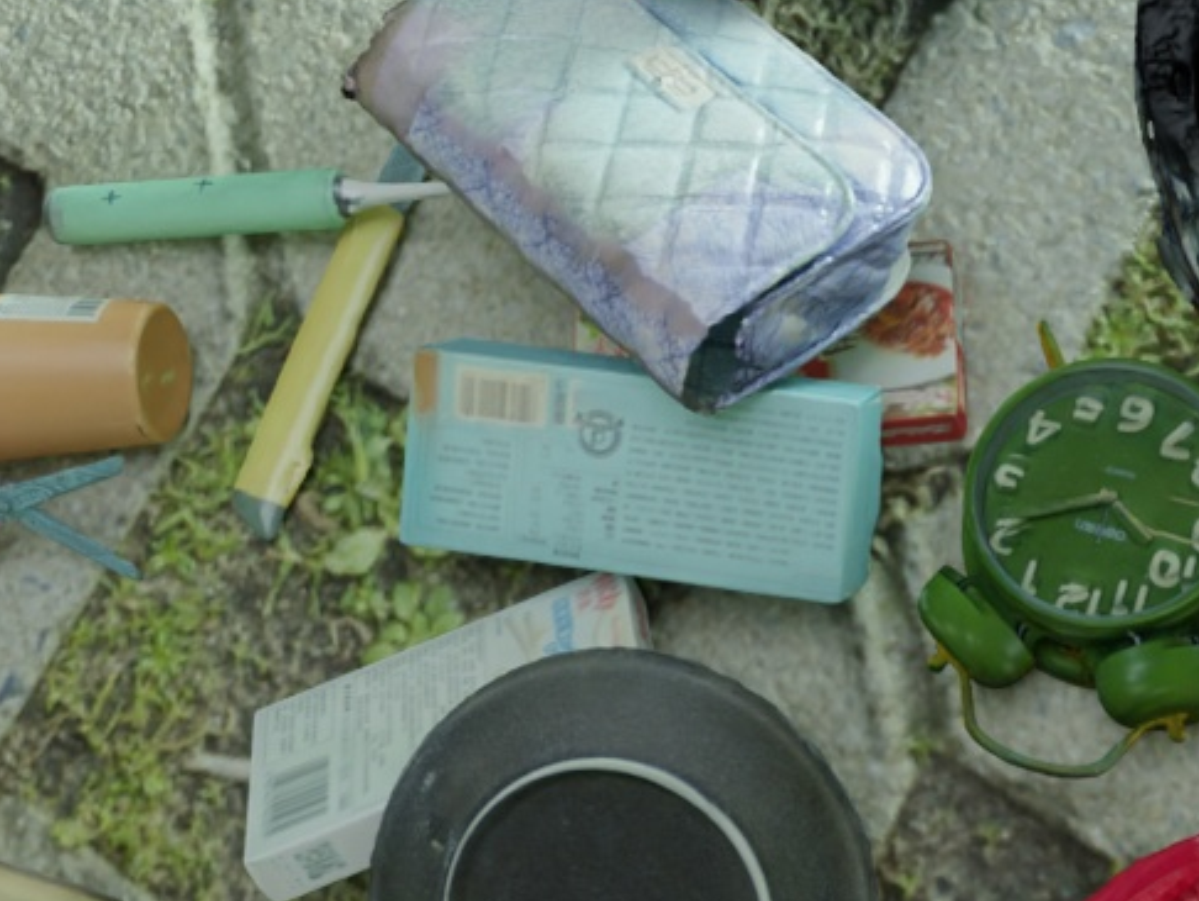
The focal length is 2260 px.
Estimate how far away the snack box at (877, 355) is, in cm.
88.1
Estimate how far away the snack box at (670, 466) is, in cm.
83.8
